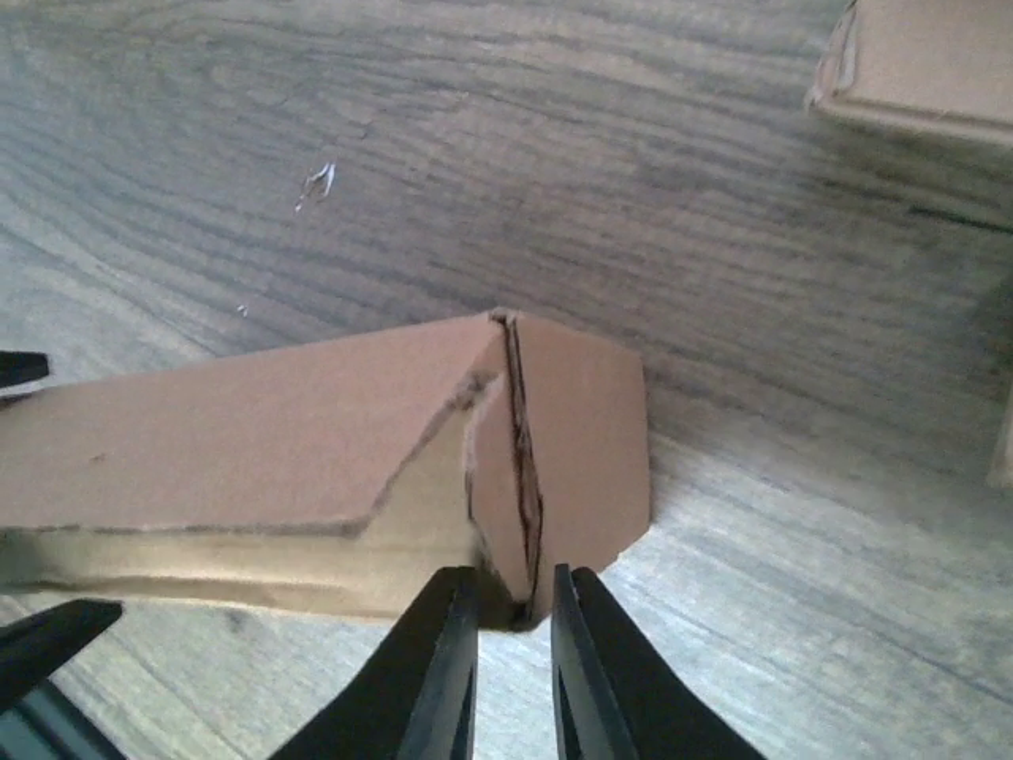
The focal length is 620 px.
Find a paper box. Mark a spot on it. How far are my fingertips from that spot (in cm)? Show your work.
Where the fingertips would meet: pixel (513, 603), depth ≈ 9.5 cm
Paper box: pixel (307, 478), depth ≈ 7.4 cm
Forward = object depth - fingertip depth = 7.4 - 9.5 = -2.1 cm
Right of the fingertips ≈ -2.5 cm
Down from the fingertips ≈ -2.3 cm
Straight-line distance = sqrt(forward^2 + right^2 + down^2) = sqrt((-2.1)^2 + (-2.5)^2 + (-2.3)^2) = 4.0 cm
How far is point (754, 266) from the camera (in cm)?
17.0
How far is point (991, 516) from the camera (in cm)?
14.6
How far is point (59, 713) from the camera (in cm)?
28.4
